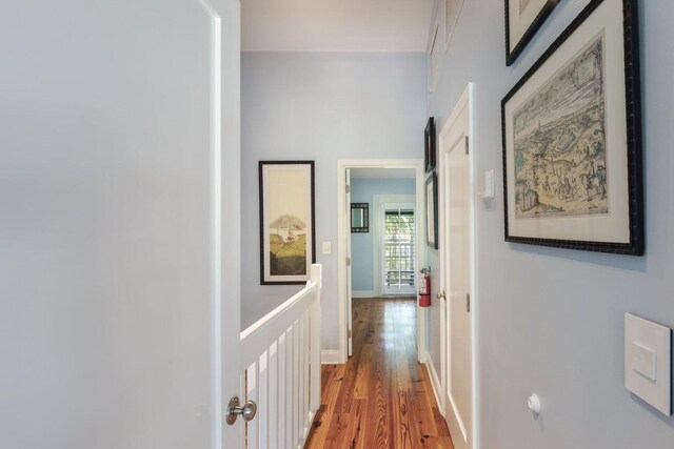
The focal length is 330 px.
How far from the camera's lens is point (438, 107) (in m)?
2.48

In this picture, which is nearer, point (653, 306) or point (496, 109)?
point (653, 306)

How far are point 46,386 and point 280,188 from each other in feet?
9.63

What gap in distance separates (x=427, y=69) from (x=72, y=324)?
11.2 feet

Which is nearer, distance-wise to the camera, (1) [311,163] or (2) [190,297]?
(2) [190,297]

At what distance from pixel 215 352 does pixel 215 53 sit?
703 millimetres

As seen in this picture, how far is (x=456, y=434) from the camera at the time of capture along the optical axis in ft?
6.22

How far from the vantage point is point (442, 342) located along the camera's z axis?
2254 millimetres

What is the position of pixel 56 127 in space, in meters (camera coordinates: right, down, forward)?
(-0.33, -0.12, 0.39)

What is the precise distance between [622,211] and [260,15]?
3043mm

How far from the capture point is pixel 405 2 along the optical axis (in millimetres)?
2568

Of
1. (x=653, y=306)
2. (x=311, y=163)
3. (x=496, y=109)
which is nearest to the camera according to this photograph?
(x=653, y=306)

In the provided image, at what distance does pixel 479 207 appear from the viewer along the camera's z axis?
4.63ft

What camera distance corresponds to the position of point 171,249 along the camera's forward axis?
23.5 inches

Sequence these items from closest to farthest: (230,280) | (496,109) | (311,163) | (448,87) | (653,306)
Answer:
(653,306) < (230,280) < (496,109) < (448,87) < (311,163)

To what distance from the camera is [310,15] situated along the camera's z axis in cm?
272

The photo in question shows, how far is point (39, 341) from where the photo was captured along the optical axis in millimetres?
375

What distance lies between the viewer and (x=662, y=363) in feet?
1.63

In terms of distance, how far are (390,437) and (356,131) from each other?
101 inches

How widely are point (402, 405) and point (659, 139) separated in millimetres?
2418

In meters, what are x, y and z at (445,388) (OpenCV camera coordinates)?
(0.73, 1.10, 2.18)

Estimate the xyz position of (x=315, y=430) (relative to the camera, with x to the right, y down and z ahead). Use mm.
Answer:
(-141, 1349, 2131)

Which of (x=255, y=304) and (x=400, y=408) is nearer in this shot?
(x=400, y=408)
